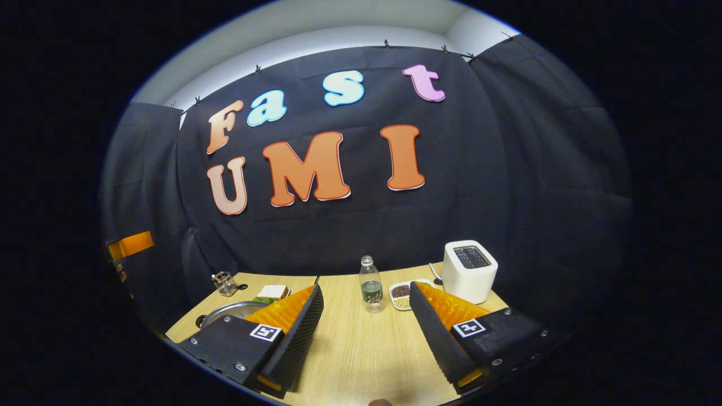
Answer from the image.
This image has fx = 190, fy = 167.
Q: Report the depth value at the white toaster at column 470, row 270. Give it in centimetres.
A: 36.7 centimetres.
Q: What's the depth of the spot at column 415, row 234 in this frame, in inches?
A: 29.1 inches.
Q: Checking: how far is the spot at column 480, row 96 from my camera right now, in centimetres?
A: 58.5 centimetres.
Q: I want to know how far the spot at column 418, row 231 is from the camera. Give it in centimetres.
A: 73.6 centimetres.
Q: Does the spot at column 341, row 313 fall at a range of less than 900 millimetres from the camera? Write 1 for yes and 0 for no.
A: 1
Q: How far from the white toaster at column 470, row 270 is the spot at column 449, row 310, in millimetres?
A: 367 millimetres.
